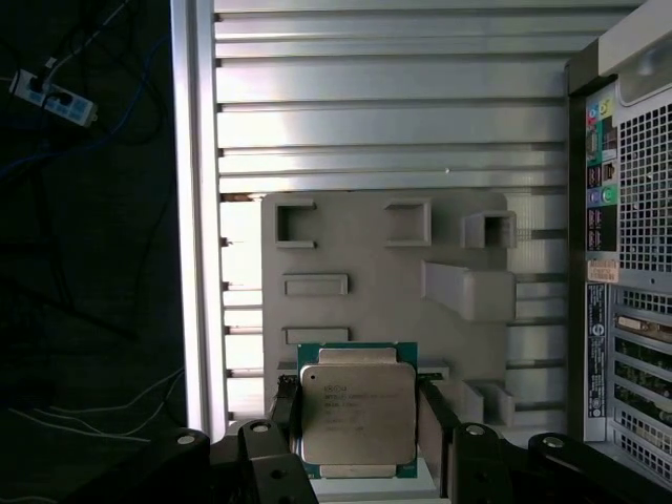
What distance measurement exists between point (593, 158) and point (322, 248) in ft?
0.780

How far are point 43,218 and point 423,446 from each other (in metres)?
1.372

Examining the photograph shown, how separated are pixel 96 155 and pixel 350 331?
113.0 cm

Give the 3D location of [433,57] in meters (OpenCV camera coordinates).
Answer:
(0.088, -0.180, 0.367)

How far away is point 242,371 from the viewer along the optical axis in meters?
0.381

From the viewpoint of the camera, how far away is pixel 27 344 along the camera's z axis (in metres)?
1.216

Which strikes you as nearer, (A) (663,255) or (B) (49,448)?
(A) (663,255)

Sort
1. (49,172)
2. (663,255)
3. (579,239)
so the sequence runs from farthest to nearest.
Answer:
(49,172)
(579,239)
(663,255)

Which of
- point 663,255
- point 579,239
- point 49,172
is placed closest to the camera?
point 663,255

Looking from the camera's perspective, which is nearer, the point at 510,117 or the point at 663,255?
the point at 663,255

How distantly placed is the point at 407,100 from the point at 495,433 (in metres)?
0.321

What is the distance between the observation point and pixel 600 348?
36.0 centimetres

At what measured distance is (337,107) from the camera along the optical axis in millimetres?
369

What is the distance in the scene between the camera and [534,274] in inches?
14.80

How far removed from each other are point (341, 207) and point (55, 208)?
1.157m

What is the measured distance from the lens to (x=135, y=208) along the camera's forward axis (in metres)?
1.190

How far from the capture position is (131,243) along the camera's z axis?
1.194 meters

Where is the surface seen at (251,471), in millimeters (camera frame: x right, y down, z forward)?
(-18, 46, 90)

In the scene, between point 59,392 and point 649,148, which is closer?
point 649,148

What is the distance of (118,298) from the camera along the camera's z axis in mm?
1203

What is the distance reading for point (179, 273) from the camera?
1.200 meters

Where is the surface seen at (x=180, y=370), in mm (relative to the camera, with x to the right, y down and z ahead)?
(-451, 323, 1214)

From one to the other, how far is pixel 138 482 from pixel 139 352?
4.159 ft
